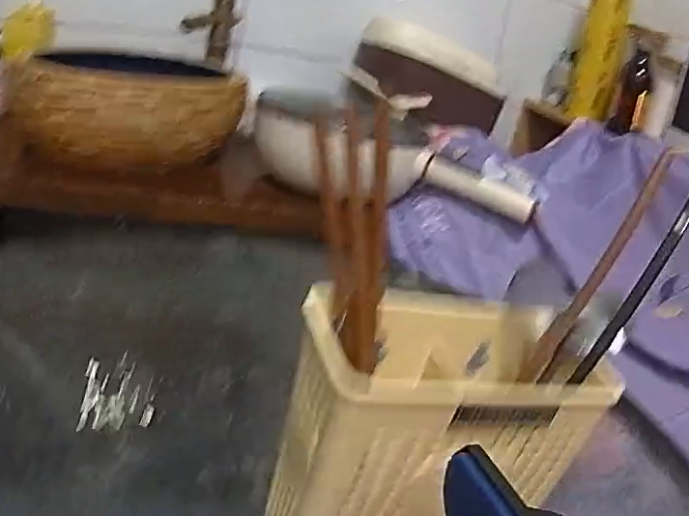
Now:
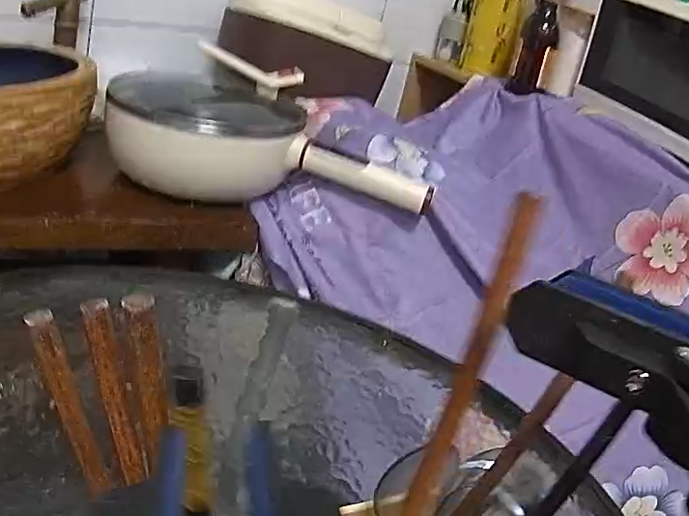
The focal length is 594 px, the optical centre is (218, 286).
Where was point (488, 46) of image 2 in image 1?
[590, 93]
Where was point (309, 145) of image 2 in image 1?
[433, 158]
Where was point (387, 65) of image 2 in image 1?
[500, 103]
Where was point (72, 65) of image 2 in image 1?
[226, 75]
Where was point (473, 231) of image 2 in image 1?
[570, 248]
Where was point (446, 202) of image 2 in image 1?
[549, 221]
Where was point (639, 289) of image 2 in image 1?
out of view
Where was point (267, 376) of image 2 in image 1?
hidden
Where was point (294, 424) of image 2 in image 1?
hidden
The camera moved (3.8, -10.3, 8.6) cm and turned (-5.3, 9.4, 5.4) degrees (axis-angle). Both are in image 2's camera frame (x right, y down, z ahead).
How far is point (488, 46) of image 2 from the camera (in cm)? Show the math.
Match in image 1: (590, 93)
Lens distortion: too large to triangulate
Depth ≈ 101.2 cm
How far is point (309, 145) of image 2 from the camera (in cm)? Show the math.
Match in image 1: (433, 158)
Lens distortion: too large to triangulate
Depth ≈ 76.2 cm
